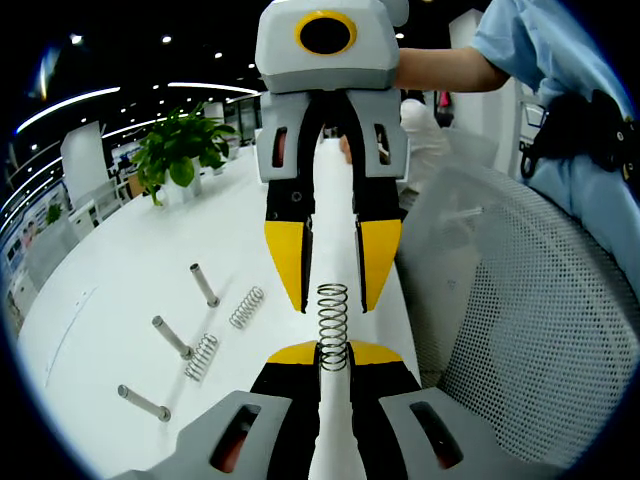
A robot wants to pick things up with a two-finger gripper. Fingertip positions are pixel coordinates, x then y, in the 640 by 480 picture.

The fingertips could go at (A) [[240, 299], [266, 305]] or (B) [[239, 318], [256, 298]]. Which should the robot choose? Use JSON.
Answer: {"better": "A", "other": "too_narrow"}

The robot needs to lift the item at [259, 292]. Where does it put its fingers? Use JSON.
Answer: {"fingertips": [[237, 303], [259, 313]]}

